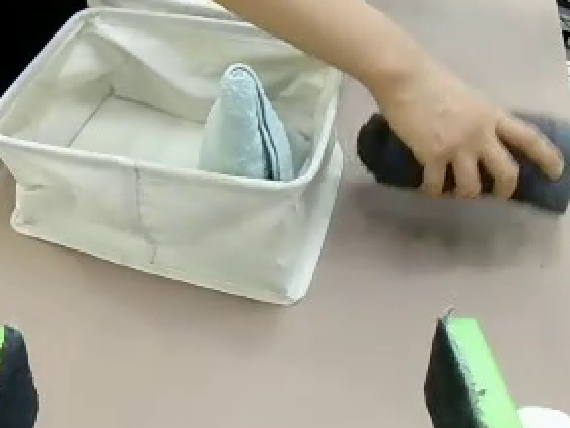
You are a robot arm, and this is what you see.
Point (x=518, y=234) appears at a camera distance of 27.9 in.
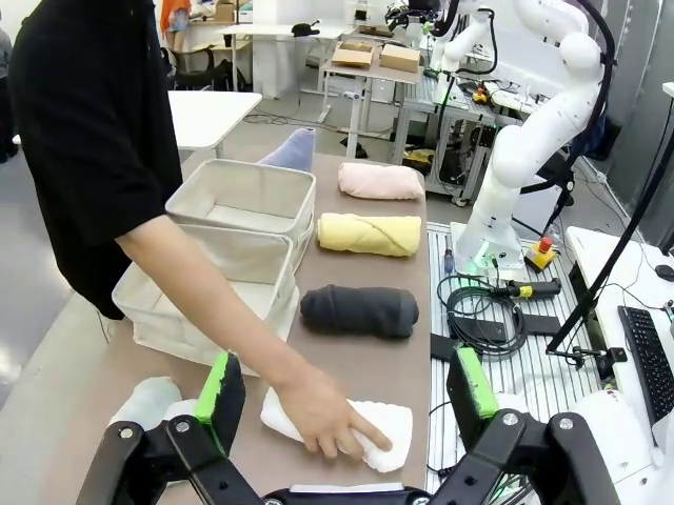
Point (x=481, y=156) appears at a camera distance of 92.4 in.
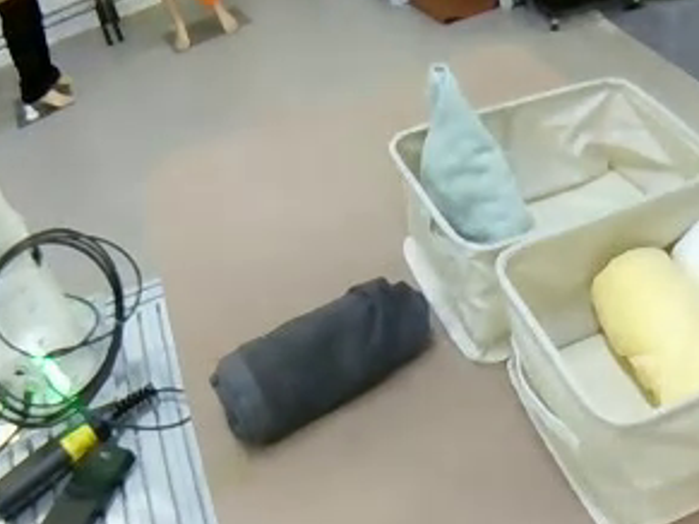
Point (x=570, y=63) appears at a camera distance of 117.5 in.
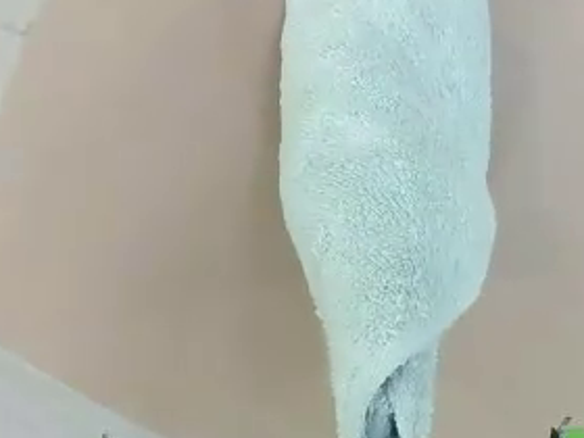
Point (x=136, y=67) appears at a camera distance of 14.8 in.
